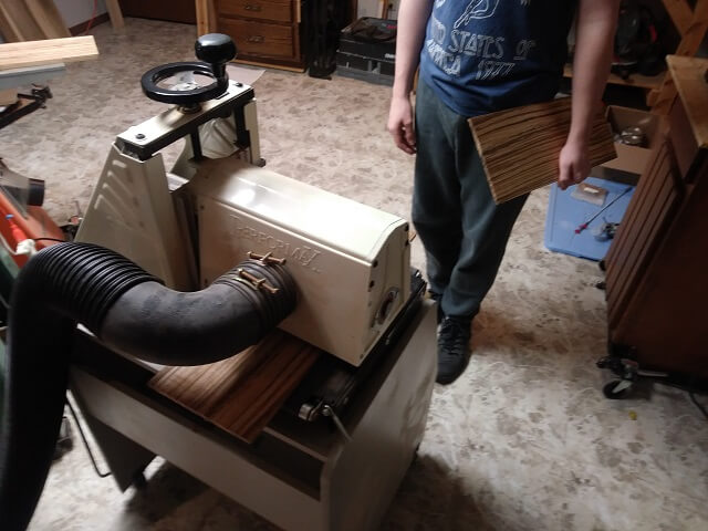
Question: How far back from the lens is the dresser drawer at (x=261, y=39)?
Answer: approximately 366 cm

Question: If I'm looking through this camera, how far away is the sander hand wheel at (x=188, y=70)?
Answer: approximately 141 cm

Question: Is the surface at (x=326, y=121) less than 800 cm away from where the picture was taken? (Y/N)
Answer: Y

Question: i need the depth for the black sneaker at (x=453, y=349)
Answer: approximately 222 cm

